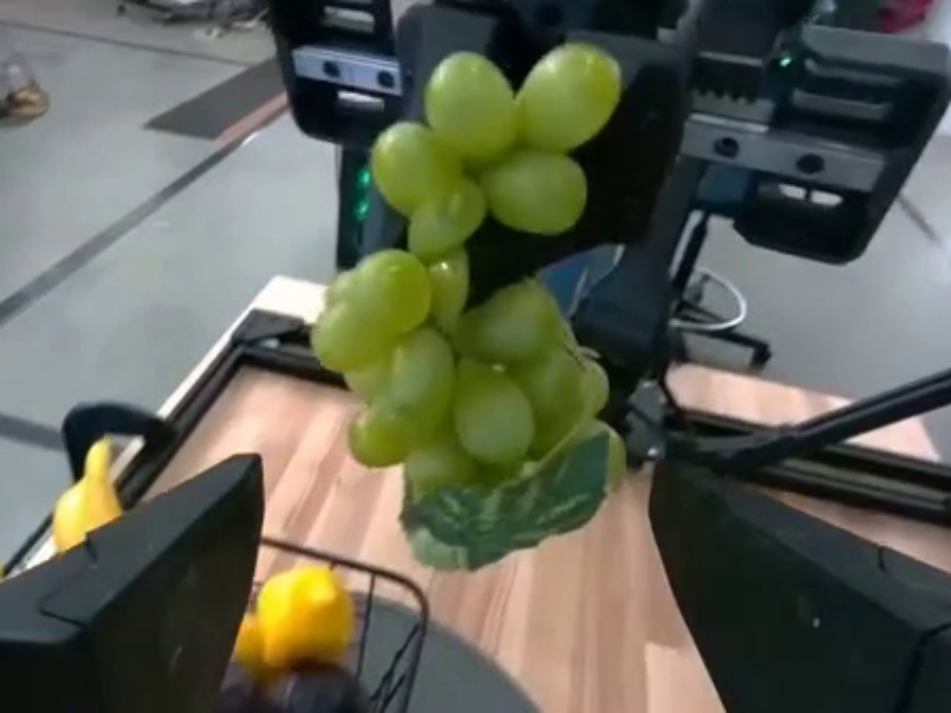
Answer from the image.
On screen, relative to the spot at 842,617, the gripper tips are higher.
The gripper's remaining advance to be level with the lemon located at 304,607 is 0.182 metres.
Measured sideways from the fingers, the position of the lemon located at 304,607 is 0.063 metres to the left.
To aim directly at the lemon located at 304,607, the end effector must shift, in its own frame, down.
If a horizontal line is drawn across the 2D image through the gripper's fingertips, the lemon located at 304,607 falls below it.
